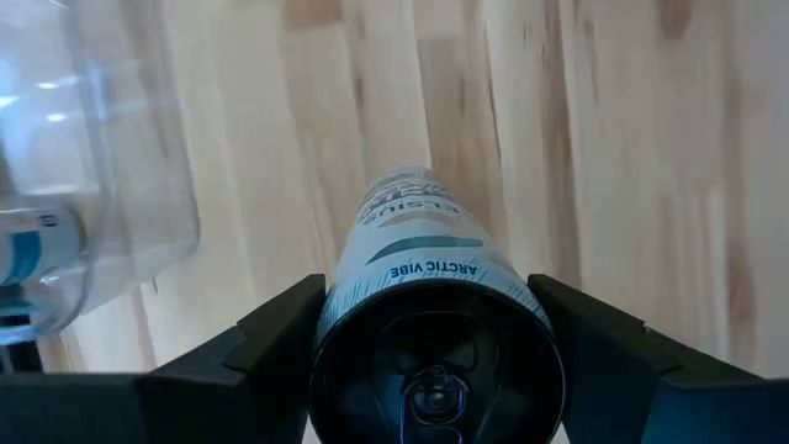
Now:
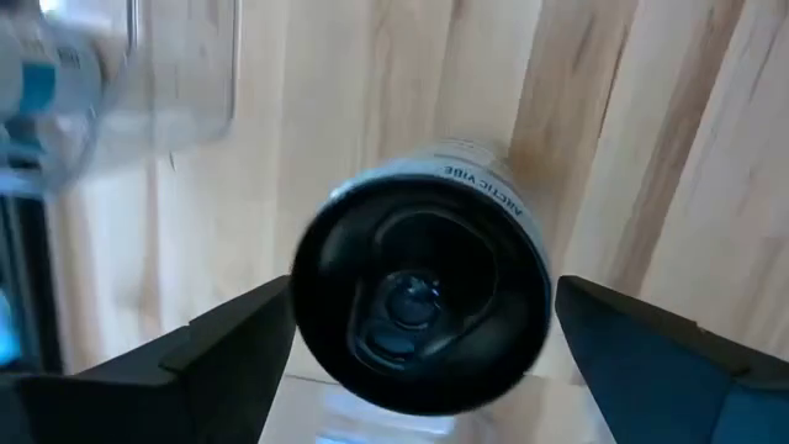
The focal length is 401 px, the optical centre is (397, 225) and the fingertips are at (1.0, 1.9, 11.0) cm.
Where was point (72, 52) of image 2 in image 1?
[50, 216]
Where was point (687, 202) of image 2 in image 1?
[586, 191]
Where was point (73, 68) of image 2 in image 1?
[54, 229]
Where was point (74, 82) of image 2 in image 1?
[57, 240]
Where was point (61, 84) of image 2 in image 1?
[45, 246]
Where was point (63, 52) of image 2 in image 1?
[43, 218]
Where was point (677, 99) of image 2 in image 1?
[546, 120]
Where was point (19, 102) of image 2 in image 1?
[10, 270]
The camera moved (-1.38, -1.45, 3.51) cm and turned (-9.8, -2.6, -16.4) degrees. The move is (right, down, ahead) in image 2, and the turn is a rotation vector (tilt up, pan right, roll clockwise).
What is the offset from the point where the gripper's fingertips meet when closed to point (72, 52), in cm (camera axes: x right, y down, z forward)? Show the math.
Match in image 1: (50, 216)
Lens distortion: small
With the camera's turn undone = (50, 216) rotated by (9.8, 2.6, 16.4) degrees = (94, 53)
Disparity in x = 94 − 72 = 22 px
Pixels from centre = 94 − 397 = -303 px
Depth = (focal length × move right − pixels from centre × move ahead) / disparity = (401 × (-1.38) − (-303) × 3.51) / 22 = (-553.38 − (-1063.53)) / 22 = 510.15 / 22 = 23.2 cm
Right of the camera ≈ -19.1 cm
Down from the camera ≈ -10.2 cm
Offset = (right, down, depth) − fingertips = (-19.1, -10.2, 23.2) − (1.0, 1.9, 11.0) = (-20.1, -12.1, 12.2) cm
Between the fingers? no
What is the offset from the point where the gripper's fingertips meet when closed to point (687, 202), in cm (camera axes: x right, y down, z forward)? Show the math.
Match in image 1: (586, 191)
Lens distortion: small
With the camera's turn undone = (586, 191) rotated by (9.8, 2.6, 16.4) degrees = (624, 180)
Disparity in x = 624 − 687 = -63 px
Pixels from centre = 624 − 397 = 227 px
Depth = (focal length × move right − pixels from centre × move ahead) / disparity = (401 × (-1.38) − 227 × 3.51) / (-63) = (-553.38 − 796.77) / (-63) = -1350.15 / (-63) = 21.4 cm
Right of the camera ≈ 15.7 cm
Down from the camera ≈ -1.2 cm
Offset = (right, down, depth) − fingertips = (15.7, -1.2, 21.4) − (1.0, 1.9, 11.0) = (14.7, -3.1, 10.4) cm
Between the fingers? no
